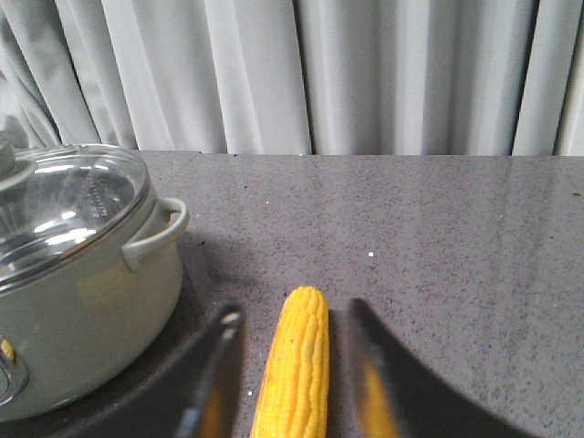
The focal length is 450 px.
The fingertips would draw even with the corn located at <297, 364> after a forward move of 163 mm.
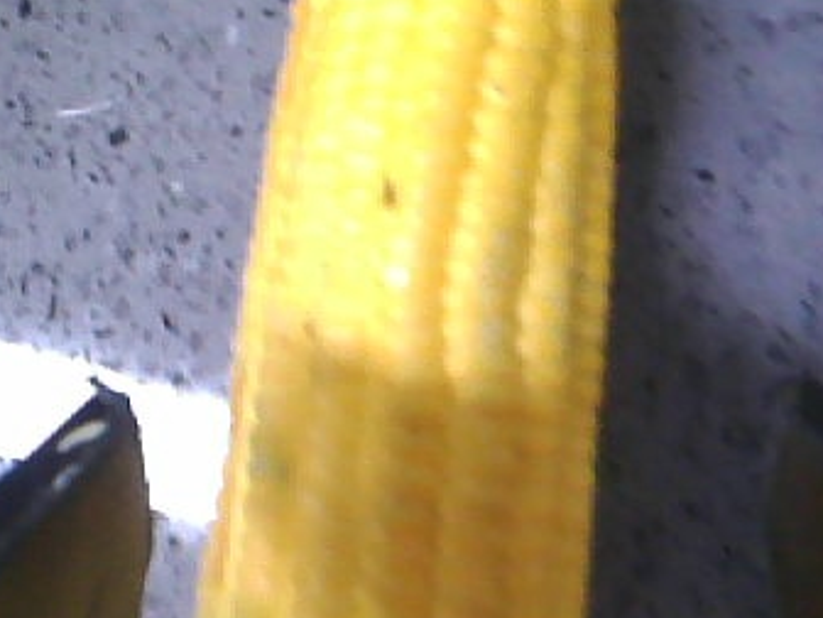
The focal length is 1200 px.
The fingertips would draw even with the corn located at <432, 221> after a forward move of 30 mm.
